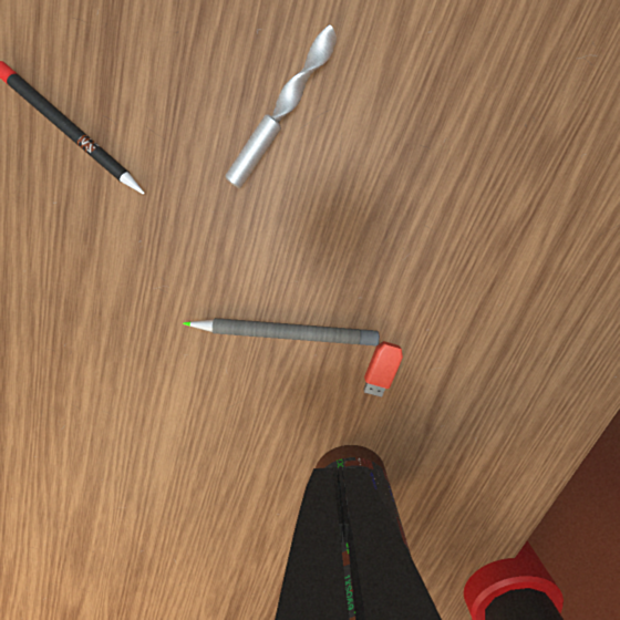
<question>Guess how far the marker at (x=288, y=331) is from the lens. Answer in cm. No need to be exact.</question>
<answer>24cm</answer>
<question>hey which is further back, the plug at (x=382, y=368) or pixel (x=195, y=62)</question>
<answer>The plug at (x=382, y=368)</answer>
<question>How far from the camera would you say the pen at (x=65, y=125) is? Answer in cm. No need to be exact.</question>
<answer>20cm</answer>
<question>Could you tell me how far apart the plug at (x=382, y=368) and pixel (x=479, y=190) really are? Answer in cm. No need to be exact.</question>
<answer>14cm</answer>
<question>how far between the marker at (x=288, y=331) and the pen at (x=65, y=125)
Answer in cm. No need to be exact.</question>
<answer>19cm</answer>
<question>Depth reading at pixel (x=182, y=473)? Answer in cm. No need to be exact.</question>
<answer>29cm</answer>
<question>Give me the depth of pixel (x=177, y=35). Answer in cm. No need to be exact.</question>
<answer>19cm</answer>
<question>So how far is pixel (x=94, y=465) from pixel (x=182, y=473)? Answer in cm. No need to be exact.</question>
<answer>8cm</answer>
